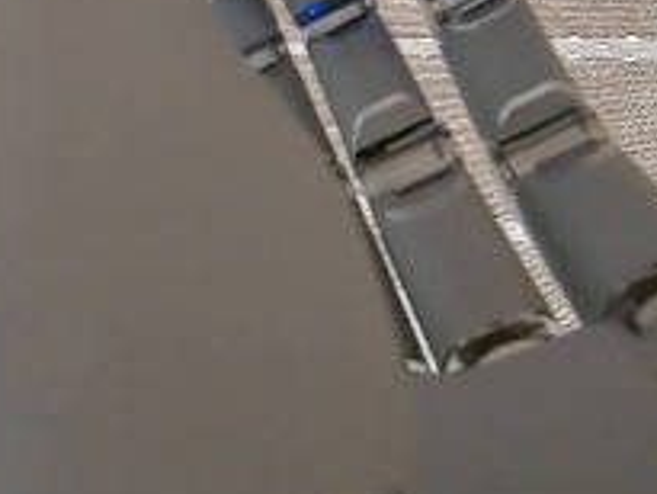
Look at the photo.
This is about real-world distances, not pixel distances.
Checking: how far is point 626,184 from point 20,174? Approx. 4 inches
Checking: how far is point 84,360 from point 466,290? Approx. 3 inches
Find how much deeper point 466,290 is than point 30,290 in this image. Approx. 3 inches
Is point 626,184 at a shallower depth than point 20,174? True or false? False
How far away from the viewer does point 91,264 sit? Approx. 2 inches
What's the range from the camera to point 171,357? Approx. 2 inches
